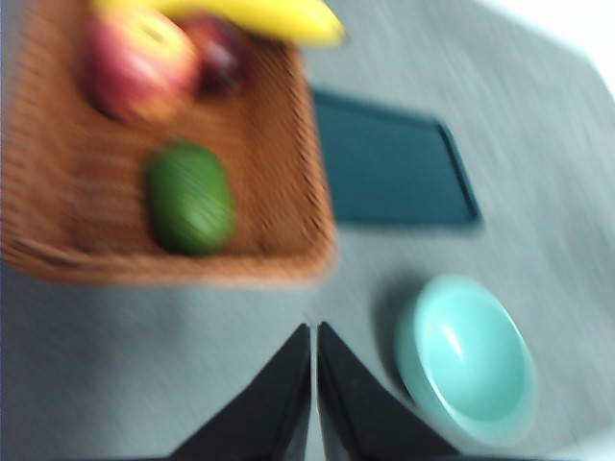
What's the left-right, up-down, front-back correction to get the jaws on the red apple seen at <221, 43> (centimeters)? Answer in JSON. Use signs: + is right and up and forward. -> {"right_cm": -7.2, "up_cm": 8.8, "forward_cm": 25.7}
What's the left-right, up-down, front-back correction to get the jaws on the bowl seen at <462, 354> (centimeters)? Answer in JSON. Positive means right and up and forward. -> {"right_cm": 13.5, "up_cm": -17.7, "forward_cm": 23.2}
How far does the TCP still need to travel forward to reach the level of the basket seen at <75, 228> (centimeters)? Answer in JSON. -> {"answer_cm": 15.6}
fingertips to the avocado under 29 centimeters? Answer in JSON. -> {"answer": true}
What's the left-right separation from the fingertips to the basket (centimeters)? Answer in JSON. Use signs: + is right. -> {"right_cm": -15.3}
